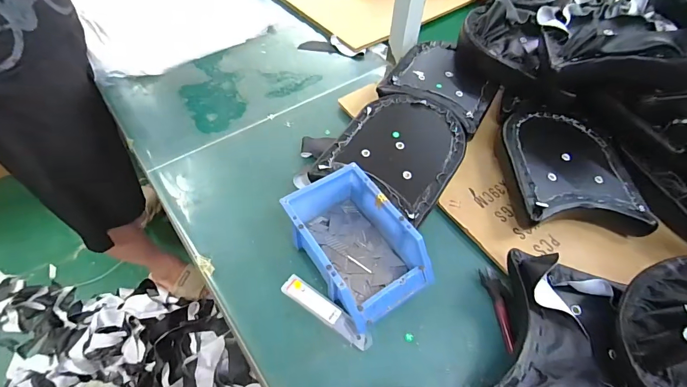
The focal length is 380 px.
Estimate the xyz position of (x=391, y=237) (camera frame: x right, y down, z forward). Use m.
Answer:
(0.064, 0.059, 0.498)

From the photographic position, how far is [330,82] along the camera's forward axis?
725 mm

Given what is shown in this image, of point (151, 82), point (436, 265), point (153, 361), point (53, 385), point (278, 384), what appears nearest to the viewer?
point (278, 384)

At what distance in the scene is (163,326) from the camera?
0.991 m

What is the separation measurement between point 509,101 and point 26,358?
1.397m

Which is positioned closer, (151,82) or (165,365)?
(151,82)

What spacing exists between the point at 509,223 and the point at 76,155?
2.464 ft

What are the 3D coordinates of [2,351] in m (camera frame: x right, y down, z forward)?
(-0.973, 0.451, 1.073)

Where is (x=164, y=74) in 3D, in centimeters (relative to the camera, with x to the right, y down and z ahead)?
(-34.3, -22.7, 72.1)

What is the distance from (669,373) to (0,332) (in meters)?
1.529

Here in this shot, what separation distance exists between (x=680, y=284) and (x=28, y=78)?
2.920 feet

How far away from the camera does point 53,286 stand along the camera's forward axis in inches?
47.23

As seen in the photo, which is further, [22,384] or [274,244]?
[22,384]

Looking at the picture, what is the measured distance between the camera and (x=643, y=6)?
1.901 ft

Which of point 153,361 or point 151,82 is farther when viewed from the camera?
point 153,361

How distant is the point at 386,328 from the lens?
0.455 meters

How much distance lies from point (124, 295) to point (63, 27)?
0.818 meters

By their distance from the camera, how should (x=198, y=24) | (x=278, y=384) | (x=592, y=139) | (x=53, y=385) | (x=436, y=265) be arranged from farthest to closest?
(x=53, y=385), (x=198, y=24), (x=592, y=139), (x=436, y=265), (x=278, y=384)

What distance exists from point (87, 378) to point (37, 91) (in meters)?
0.833

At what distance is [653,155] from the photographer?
56.8 cm

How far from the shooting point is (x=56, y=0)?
2.067ft

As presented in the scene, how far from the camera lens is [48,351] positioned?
3.507 ft

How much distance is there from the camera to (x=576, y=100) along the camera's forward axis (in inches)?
24.61
